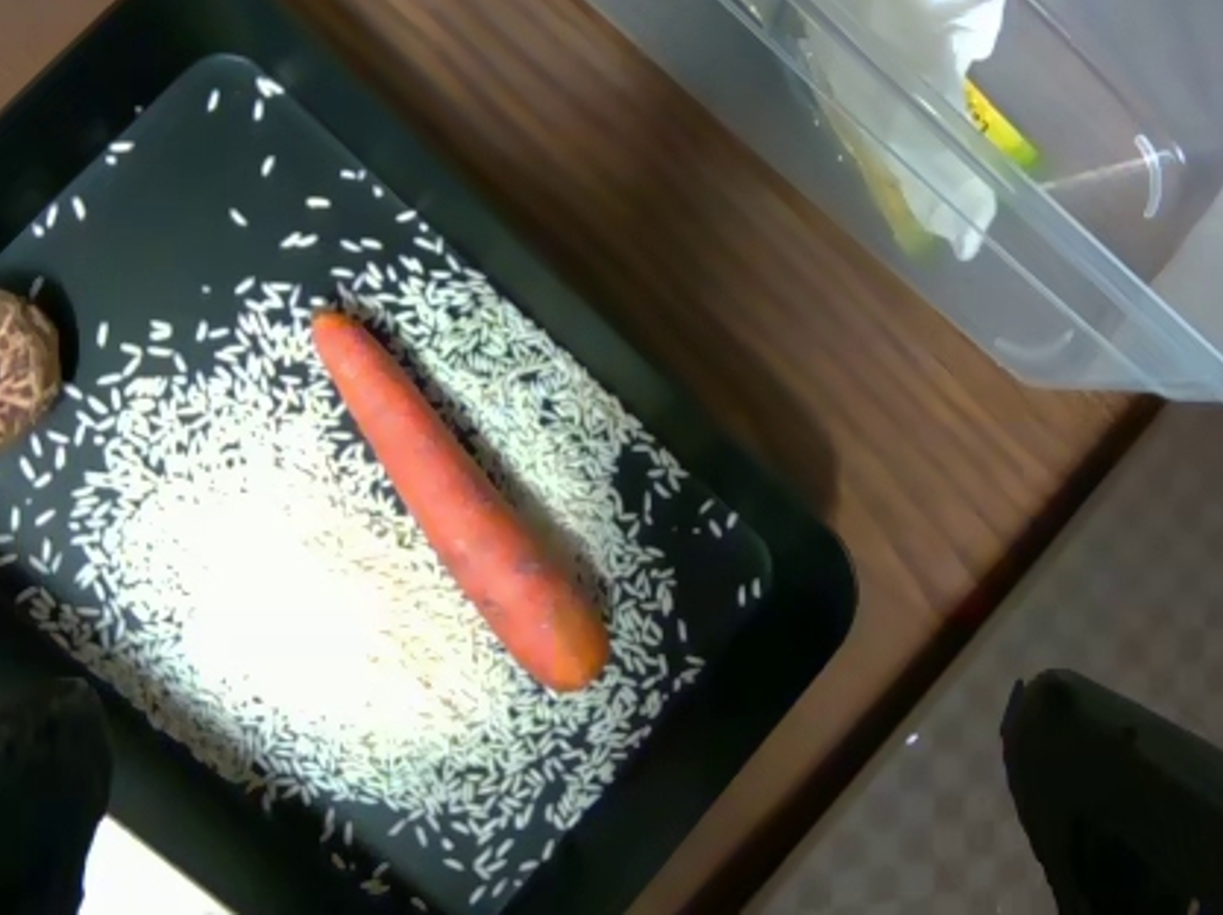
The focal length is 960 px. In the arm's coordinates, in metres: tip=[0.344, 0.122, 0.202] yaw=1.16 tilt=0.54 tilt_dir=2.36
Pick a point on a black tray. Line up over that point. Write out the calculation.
Black tray: pixel (192, 16)
Going straight down, the gripper lands at: (416, 527)
Offset right in the image ≈ -0.066 m
Offset up in the image ≈ 0.146 m
Image right, in the arm's axes = (cos(yaw), sin(yaw)) = (cos(1.16), sin(1.16)) = (0.399, 0.917)
Image up, in the arm's axes = (-sin(yaw), cos(yaw)) = (-0.917, 0.399)
Move = offset right × image right + offset up × image up = -0.066 × (0.399, 0.917) + 0.146 × (-0.917, 0.399) = (-0.160, -0.002) m
New position = tip + move = (0.344, 0.122) + (-0.160, -0.002) = (0.184, 0.120) m
Distance to move = √((-0.160)² + (-0.002)²) = 0.160 m
Lined up before moving (within 0.02 m)? 0.160 ≥ 0.02, so no
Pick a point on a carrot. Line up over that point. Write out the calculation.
Carrot: pixel (517, 588)
Going straight down, the gripper lands at: (416, 527)
Offset right in the image ≈ 0.029 m
Offset up in the image ≈ -0.017 m
Image right, in the arm's axes = (cos(yaw), sin(yaw)) = (cos(1.16), sin(1.16)) = (0.399, 0.917)
Image up, in the arm's axes = (-sin(yaw), cos(yaw)) = (-0.917, 0.399)
Move = offset right × image right + offset up × image up = 0.029 × (0.399, 0.917) + (-0.017) × (-0.917, 0.399) = (0.027, 0.020) m
New position = tip + move = (0.344, 0.122) + (0.027, 0.020) = (0.371, 0.142) m
Distance to move = √(0.027² + 0.020²) = 0.034 m
Lined up before moving (within 0.02 m)? 0.034 ≥ 0.02, so no
